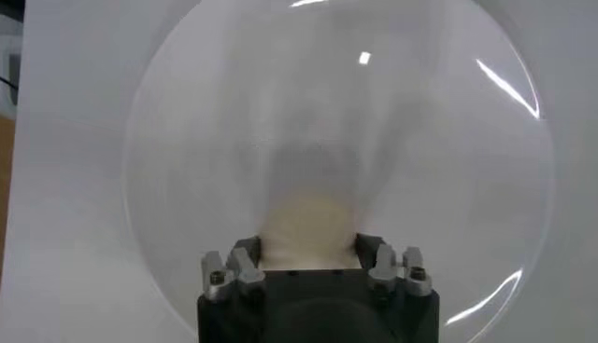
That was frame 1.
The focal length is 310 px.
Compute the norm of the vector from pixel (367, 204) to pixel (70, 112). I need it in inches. Around 9.9 inches.
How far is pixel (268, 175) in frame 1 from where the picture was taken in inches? Around 9.7 inches.
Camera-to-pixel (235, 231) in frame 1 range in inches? Around 9.6 inches.
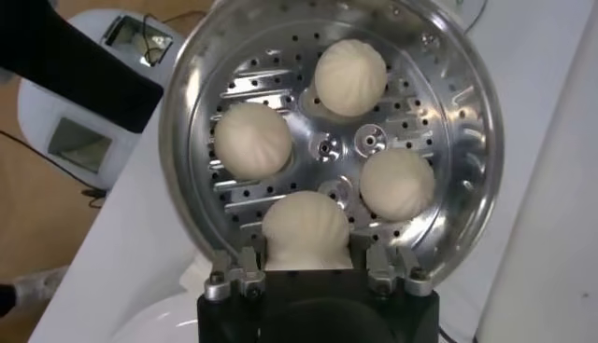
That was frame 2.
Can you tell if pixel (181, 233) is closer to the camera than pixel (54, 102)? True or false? True.
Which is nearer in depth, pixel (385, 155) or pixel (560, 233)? Pixel (385, 155).
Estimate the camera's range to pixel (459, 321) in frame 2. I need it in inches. Around 18.7 inches.
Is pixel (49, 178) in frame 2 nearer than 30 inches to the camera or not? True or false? False.
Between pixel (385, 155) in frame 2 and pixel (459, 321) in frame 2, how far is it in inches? Around 13.7 inches.
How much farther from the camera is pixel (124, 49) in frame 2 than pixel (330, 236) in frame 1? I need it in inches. 31.5 inches.
